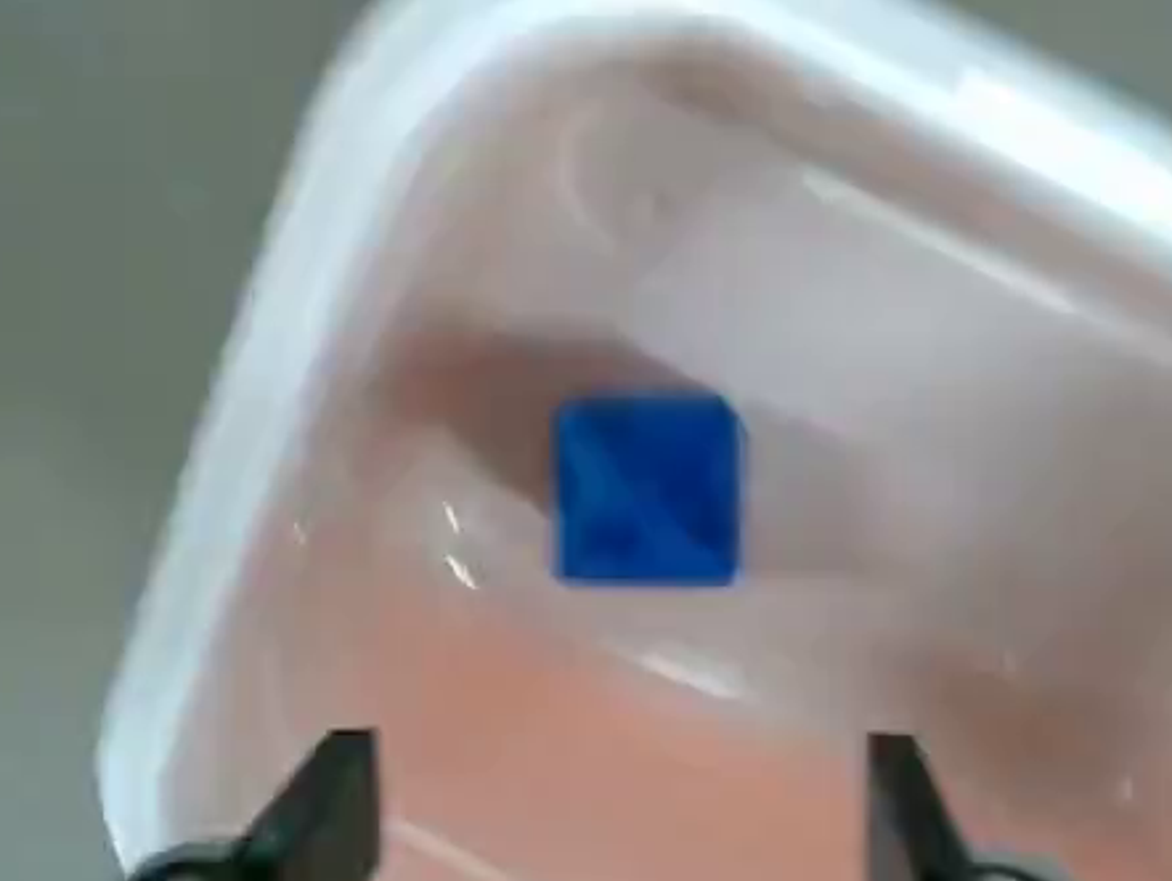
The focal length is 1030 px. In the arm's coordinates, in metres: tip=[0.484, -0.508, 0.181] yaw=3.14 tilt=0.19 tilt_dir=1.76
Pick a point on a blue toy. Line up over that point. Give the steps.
Blue toy: at (648, 489)
Going straight down, the gripper lands at: (641, 441)
Error right in the picture ≈ 0.001 m
Error up in the picture ≈ -0.015 m
Picture right, in the arm's axes = (cos(yaw), sin(yaw)) = (cos(3.14), sin(3.14)) = (-1.000, 0.002)
Picture up, in the arm's axes = (-sin(yaw), cos(yaw)) = (-0.002, -1.000)
Move = error right × picture right + error up × picture up = 0.001 × (-1.000, 0.002) + (-0.015) × (-0.002, -1.000) = (-0.001, 0.015) m
New position = tip + move = (0.484, -0.508) + (-0.001, 0.015) = (0.483, -0.493) m
Distance to move = √((-0.001)² + 0.015²) = 0.015 m
Lined up already (within 0.02 m)? 0.015 < 0.02, so yes
